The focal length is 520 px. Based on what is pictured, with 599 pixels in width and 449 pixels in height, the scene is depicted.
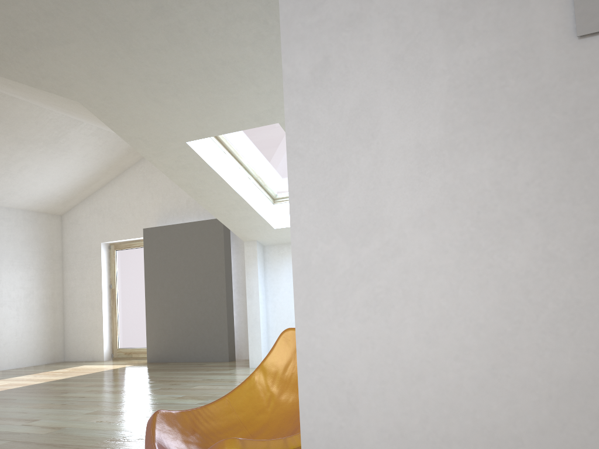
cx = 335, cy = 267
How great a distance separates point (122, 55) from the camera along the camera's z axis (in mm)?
4167

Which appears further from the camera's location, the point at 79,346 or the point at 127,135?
the point at 79,346

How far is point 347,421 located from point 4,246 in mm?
9922

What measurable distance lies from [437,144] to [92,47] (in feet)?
14.1

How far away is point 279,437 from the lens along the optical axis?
5.86ft

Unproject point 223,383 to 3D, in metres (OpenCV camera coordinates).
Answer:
(-1.22, 1.27, 5.65)

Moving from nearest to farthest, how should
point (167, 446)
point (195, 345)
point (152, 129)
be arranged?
point (167, 446) → point (152, 129) → point (195, 345)

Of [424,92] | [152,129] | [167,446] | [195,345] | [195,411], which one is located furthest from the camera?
[195,345]

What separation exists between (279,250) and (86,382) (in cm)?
295

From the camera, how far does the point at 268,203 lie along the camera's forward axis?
21.6 feet

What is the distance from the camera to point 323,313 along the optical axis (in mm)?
728

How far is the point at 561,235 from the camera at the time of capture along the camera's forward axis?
2.01 feet

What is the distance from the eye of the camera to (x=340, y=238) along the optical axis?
72 cm

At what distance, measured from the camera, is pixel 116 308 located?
9.55 meters

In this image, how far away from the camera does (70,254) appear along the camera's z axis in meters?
9.80

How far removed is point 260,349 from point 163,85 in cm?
370

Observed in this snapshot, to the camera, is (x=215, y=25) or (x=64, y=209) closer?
(x=215, y=25)

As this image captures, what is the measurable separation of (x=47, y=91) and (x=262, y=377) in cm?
406

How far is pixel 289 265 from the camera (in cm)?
704

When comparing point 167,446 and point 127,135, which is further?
point 127,135

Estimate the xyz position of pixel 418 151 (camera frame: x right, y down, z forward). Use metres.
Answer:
(0.11, -0.15, 0.68)

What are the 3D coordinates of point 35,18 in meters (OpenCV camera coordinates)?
(-2.25, -1.88, 3.91)

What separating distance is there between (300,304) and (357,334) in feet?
0.32
